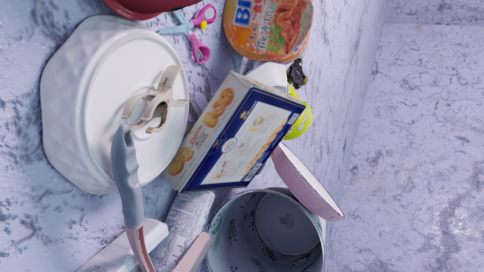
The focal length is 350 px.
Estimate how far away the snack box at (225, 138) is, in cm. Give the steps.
Edge pixels: (261, 83), (187, 191)
Real size parallel to the image plane ≈ 20.0 cm
Apparent size = sqrt((261 - 187)^2 + (191 - 83)^2) = 131 px
Depth = focal length * real size / apparent size = 350 * 20.0 / 131 = 53.4 cm
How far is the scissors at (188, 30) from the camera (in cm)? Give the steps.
Edge pixels: (159, 29), (203, 63)
Real size parallel to the image plane ≈ 8.0 cm
Apparent size = sqrt((203 - 159)^2 + (63 - 29)^2) = 56 px
Depth = focal length * real size / apparent size = 350 * 8.0 / 56 = 50.0 cm
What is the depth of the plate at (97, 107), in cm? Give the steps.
Edge pixels: (113, 15), (113, 193)
Real size parallel to the image plane ≈ 20.5 cm
Apparent size = 193 - 15 = 178 px
Depth = focal length * real size / apparent size = 350 * 20.5 / 178 = 40.3 cm
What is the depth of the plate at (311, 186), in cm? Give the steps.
Edge pixels: (275, 147), (338, 220)
Real size parallel to the image plane ≈ 18.2 cm
Apparent size = sqrt((338 - 275)^2 + (220 - 147)^2) = 96 px
Depth = focal length * real size / apparent size = 350 * 18.2 / 96 = 66.4 cm
